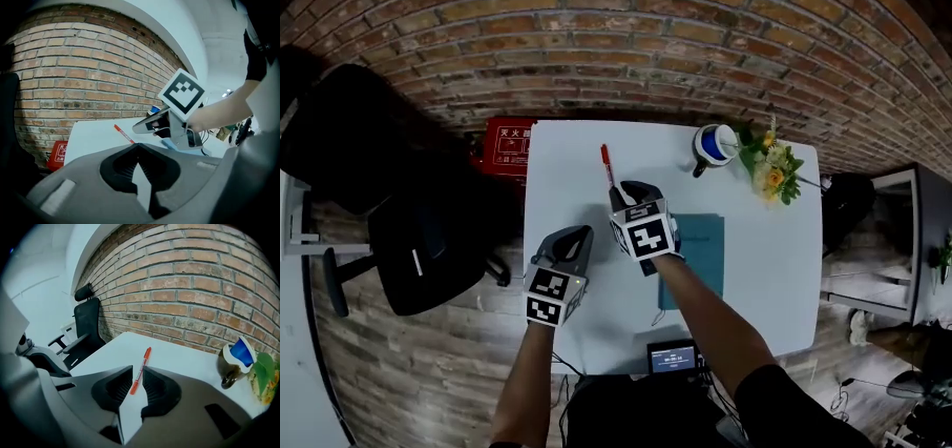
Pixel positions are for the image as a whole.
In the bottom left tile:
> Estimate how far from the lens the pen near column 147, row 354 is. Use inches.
Somewhere near 7.6 in.
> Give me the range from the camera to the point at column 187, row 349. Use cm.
About 19.1 cm.
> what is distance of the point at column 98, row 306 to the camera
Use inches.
The depth is 23.7 in.
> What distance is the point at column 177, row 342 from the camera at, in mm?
Close to 331 mm.
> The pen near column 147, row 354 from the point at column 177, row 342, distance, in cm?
23.1 cm
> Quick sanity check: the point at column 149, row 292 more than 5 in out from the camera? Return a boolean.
True
